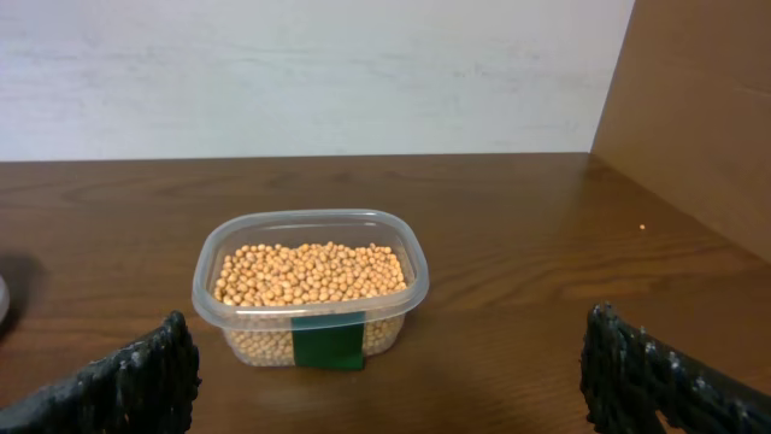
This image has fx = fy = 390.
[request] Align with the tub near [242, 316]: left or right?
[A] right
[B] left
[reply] [B]
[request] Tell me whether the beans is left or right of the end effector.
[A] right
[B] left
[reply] [B]
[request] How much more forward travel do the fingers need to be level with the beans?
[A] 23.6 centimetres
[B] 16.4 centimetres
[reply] [B]
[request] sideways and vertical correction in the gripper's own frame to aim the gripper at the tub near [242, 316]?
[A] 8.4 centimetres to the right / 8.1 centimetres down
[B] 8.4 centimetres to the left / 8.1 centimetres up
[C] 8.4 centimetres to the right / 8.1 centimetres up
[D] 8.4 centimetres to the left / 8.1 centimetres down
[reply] [D]
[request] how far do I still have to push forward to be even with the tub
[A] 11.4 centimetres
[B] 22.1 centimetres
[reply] [A]
